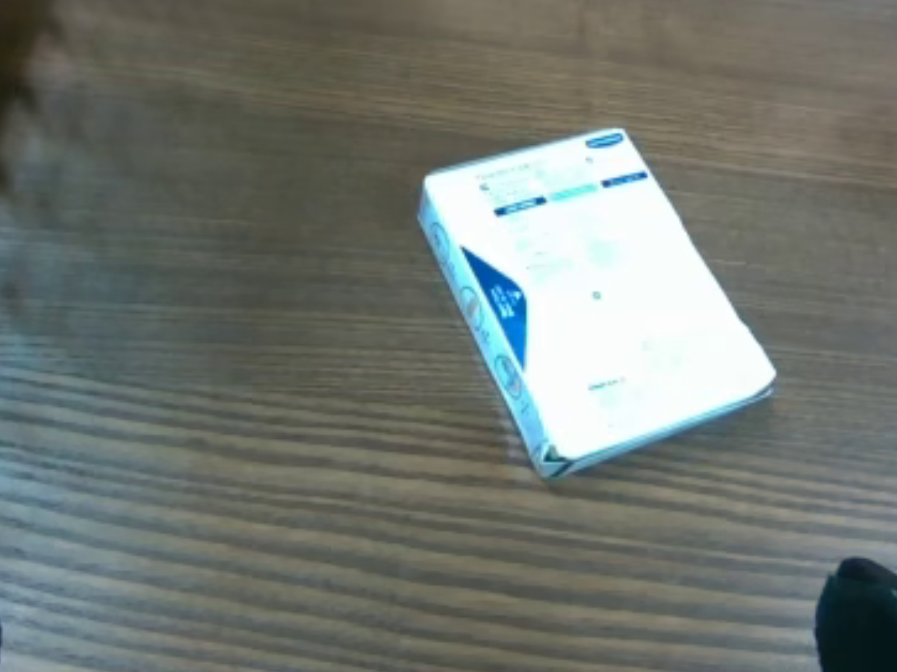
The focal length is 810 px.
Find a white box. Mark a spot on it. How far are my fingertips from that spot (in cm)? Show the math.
Where the fingertips would meet: pixel (405, 607), depth ≈ 9.5 cm
White box: pixel (621, 349), depth ≈ 24.9 cm
Forward = object depth - fingertip depth = 24.9 - 9.5 = 15.4 cm
Right of the fingertips ≈ 6.5 cm
Down from the fingertips ≈ -2.6 cm
Straight-line distance = √(forward² + right² + down²) = √(15.4² + 6.5² + (-2.6)²) = 16.9 cm
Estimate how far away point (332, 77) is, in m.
0.323
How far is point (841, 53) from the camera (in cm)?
36.2
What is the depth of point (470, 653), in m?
0.226
